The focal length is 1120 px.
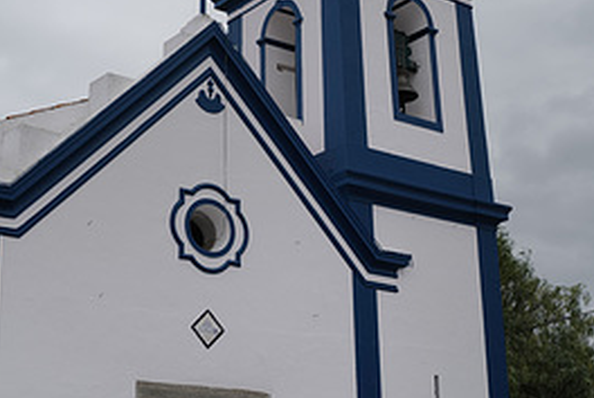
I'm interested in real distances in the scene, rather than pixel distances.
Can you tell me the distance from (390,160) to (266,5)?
3.28 metres

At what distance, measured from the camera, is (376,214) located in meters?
14.5

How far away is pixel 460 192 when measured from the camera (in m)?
15.5

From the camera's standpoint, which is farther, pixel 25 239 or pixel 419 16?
pixel 419 16

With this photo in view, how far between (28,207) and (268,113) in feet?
11.3

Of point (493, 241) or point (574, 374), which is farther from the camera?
point (574, 374)

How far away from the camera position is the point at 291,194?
13278 mm

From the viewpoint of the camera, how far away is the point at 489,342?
1501 centimetres

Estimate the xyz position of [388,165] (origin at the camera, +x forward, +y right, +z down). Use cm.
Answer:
(1487, 120, -45)

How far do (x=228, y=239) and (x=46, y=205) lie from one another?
2.25m

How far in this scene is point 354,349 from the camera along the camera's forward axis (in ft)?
43.9

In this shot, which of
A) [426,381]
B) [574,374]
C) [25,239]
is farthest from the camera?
[574,374]

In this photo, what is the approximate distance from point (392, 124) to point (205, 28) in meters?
3.52

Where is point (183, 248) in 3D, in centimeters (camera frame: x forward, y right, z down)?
(1197, -122, 53)

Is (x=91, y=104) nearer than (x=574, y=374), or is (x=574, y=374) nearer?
(x=91, y=104)

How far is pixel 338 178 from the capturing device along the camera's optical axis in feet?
46.9

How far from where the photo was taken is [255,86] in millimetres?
13122

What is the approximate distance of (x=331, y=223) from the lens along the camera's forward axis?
13599mm

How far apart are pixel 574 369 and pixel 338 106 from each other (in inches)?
296

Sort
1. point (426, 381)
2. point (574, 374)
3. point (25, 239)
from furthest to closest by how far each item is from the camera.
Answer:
point (574, 374), point (426, 381), point (25, 239)

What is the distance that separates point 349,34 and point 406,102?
1.53m

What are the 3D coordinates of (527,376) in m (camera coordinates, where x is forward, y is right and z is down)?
(19.40, 3.97, 3.06)

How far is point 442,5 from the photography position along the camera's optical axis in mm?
16575
